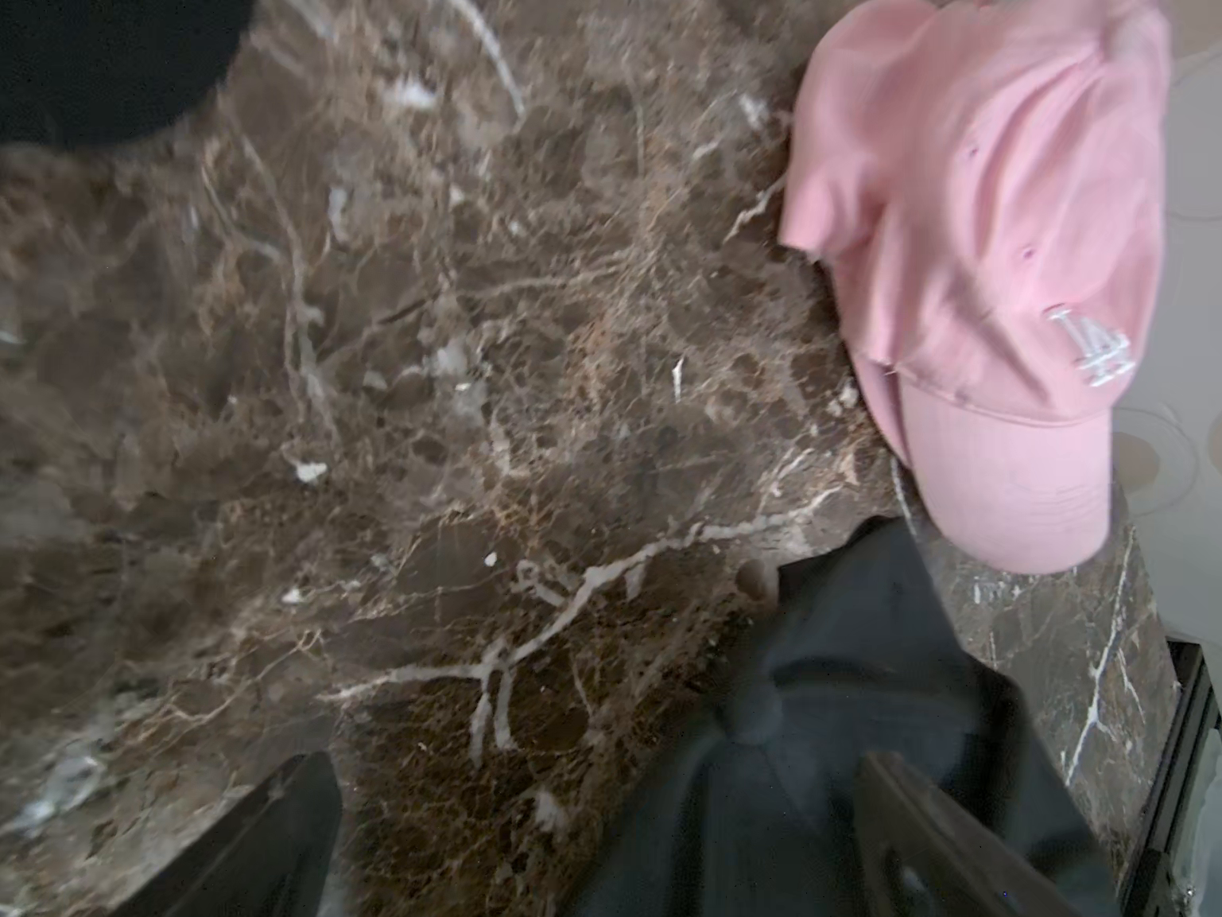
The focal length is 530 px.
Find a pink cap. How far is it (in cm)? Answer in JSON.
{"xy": [976, 187], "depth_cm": 20.8}
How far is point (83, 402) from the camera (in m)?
0.124
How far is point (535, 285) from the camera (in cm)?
18.7
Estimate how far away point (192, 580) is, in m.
0.131
